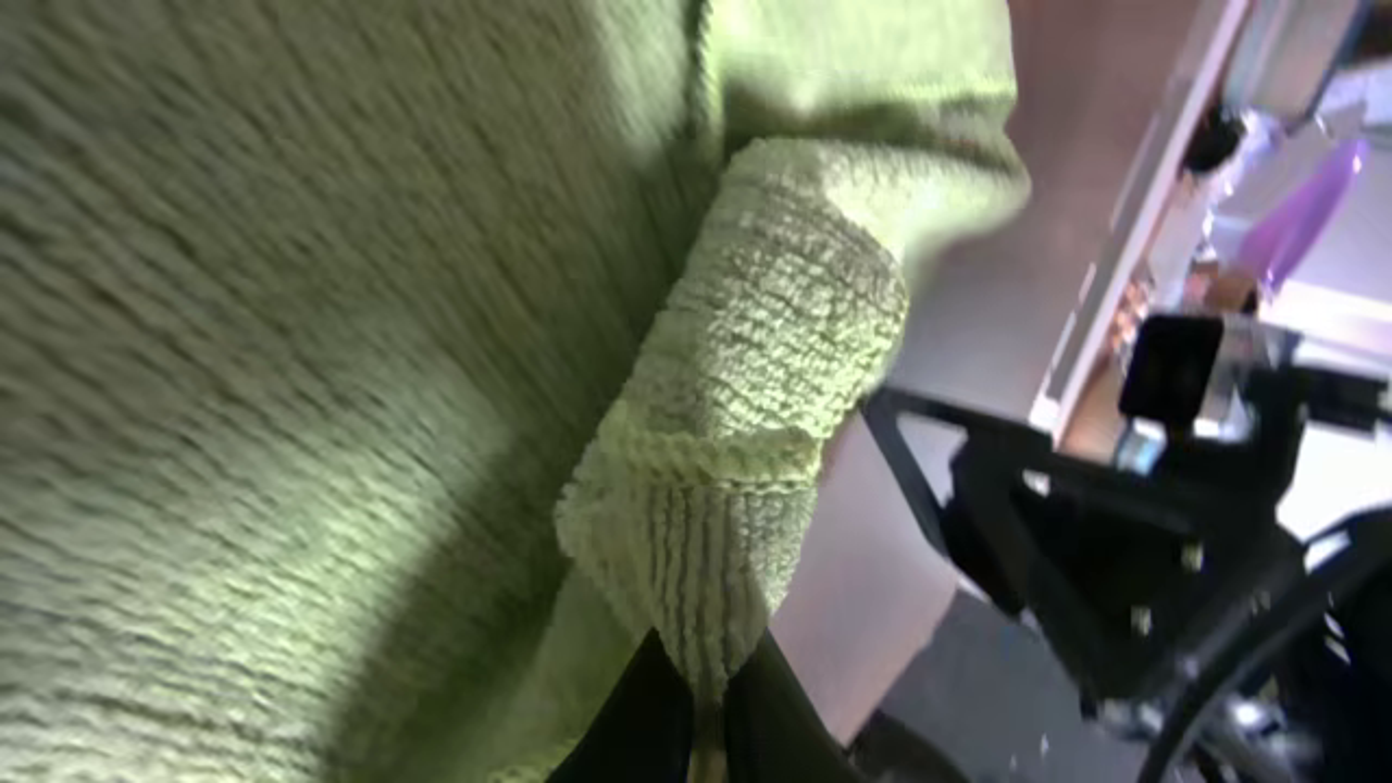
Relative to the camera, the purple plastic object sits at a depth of 51.6 inches.
